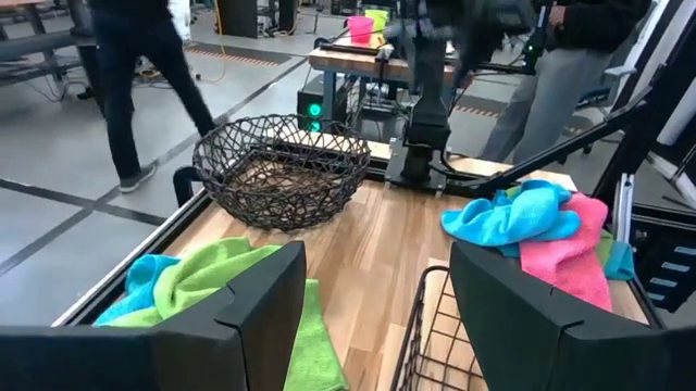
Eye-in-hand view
What is the two-direction offset between the gripper axis and the green towel at (191, 278), in inches? Answer: left by 8.0, down by 7.1
Looking down the gripper's axis, how far ahead of the tips is the green towel at (191, 278), in inches? Digits only. Answer: 10.6
